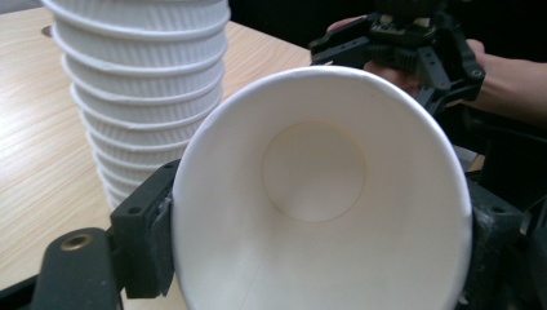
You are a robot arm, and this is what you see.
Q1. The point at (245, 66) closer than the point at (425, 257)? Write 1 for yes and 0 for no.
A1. 0

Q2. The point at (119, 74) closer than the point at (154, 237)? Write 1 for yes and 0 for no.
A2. 0

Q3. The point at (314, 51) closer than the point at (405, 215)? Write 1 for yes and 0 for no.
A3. 0

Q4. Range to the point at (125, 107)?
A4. 0.128 metres

